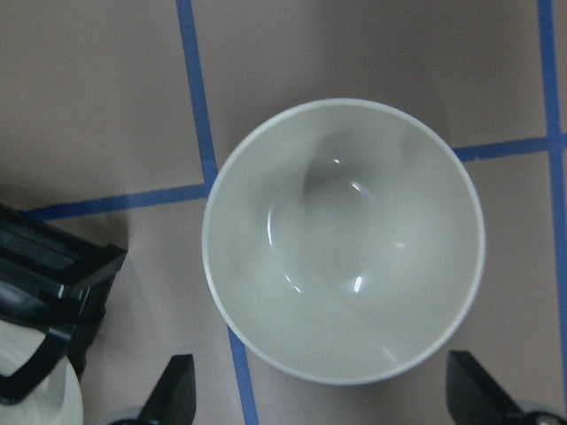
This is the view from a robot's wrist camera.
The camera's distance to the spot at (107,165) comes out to eleven inches.
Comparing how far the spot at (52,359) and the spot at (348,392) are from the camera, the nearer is the spot at (52,359).
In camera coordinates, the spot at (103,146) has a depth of eleven inches.
